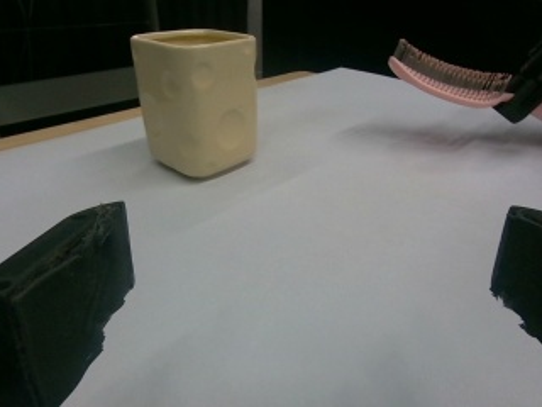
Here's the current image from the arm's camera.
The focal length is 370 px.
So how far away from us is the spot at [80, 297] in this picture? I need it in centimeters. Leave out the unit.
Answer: 7.0
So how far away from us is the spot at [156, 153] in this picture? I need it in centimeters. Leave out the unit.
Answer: 33.3
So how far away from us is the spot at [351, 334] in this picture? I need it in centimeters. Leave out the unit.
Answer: 18.5
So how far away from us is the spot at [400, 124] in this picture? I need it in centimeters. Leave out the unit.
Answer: 45.6
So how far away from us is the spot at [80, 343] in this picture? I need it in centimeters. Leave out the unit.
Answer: 7.1
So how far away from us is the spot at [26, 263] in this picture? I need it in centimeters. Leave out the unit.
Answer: 6.2
